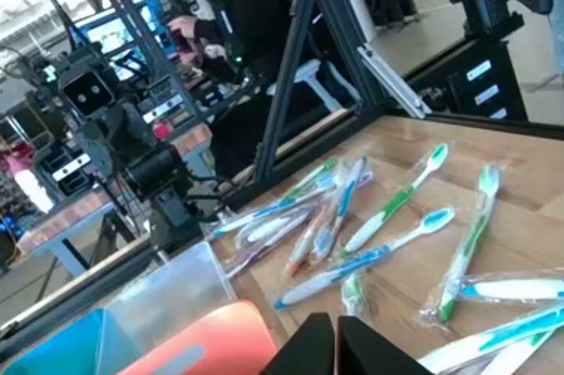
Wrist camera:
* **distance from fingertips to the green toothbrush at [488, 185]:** 0.381 metres
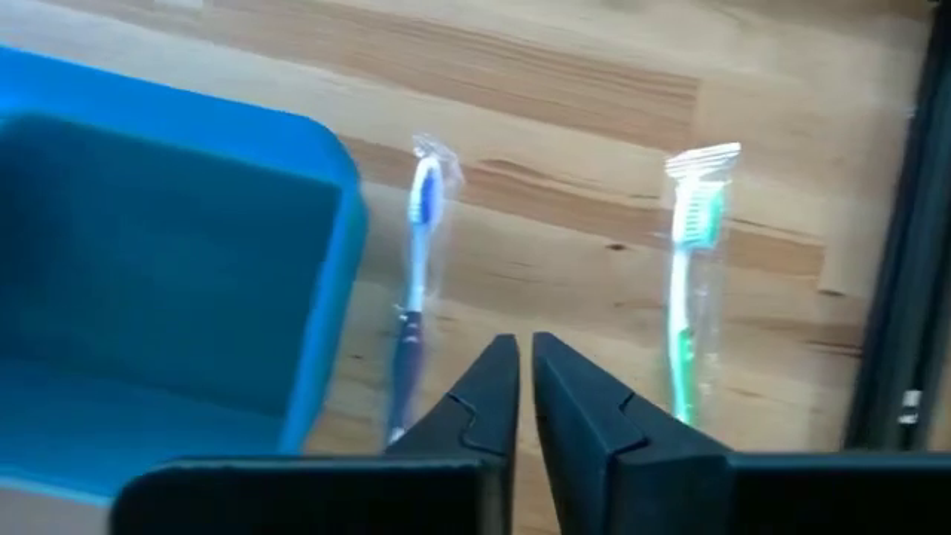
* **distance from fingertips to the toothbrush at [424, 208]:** 0.120 metres
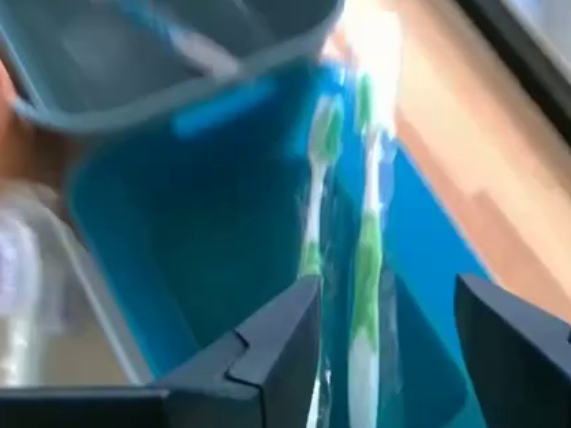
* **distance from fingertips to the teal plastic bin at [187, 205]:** 0.157 metres
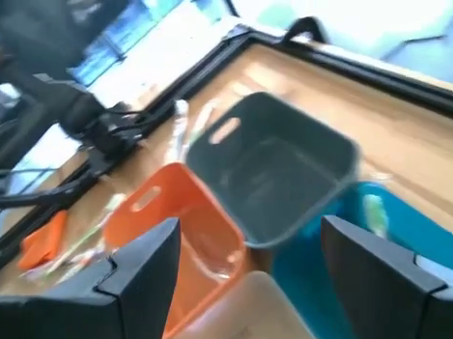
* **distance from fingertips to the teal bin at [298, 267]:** 0.229 metres
